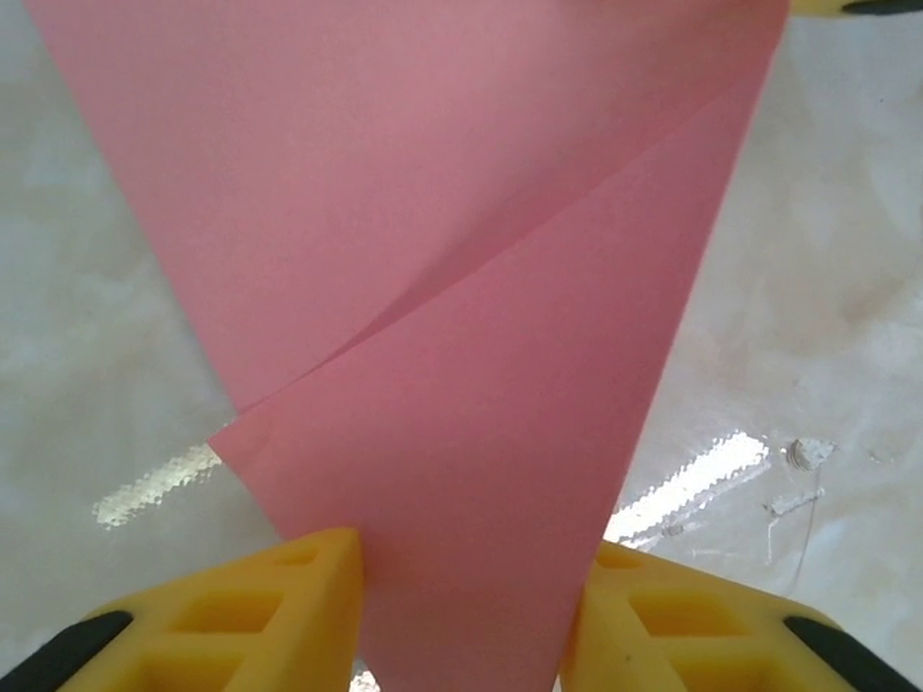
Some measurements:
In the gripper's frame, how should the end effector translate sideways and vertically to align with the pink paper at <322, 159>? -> left: 2.4 cm; up: 5.9 cm
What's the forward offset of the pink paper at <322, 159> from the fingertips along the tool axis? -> 3.4 cm
